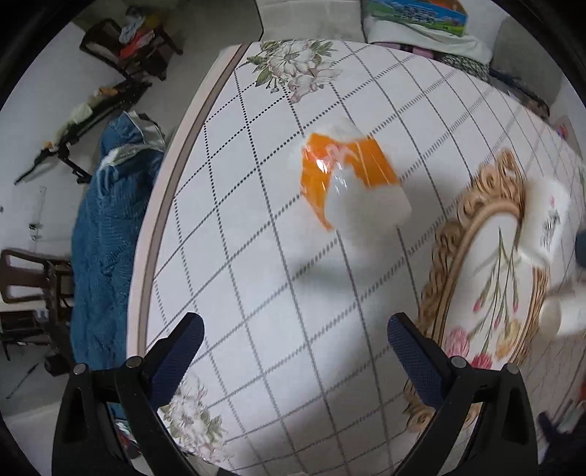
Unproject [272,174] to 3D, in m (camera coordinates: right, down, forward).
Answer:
(-0.022, -0.076, 0.223)

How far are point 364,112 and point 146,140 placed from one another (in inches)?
32.01

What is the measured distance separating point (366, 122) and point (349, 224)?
13.6 cm

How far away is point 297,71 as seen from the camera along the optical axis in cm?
23.0

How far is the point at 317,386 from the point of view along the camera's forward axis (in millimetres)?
196

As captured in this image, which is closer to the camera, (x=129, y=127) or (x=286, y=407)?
(x=286, y=407)

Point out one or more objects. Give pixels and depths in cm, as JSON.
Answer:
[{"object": "orange-and-white cup", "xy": [348, 179], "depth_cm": 14.1}, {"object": "patterned tablecloth", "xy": [256, 256], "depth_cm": 21.9}]

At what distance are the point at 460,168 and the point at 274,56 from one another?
29.3 centimetres

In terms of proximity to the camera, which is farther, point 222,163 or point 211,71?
point 211,71

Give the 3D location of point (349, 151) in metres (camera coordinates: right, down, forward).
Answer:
(0.037, -0.065, 0.138)

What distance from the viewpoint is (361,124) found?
20.9cm

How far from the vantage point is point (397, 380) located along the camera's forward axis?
181 mm

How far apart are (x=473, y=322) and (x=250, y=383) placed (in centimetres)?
24.9

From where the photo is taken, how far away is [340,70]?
219 millimetres

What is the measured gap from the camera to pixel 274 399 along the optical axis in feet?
0.666

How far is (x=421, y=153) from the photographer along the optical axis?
194 millimetres

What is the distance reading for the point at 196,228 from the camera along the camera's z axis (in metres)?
0.237
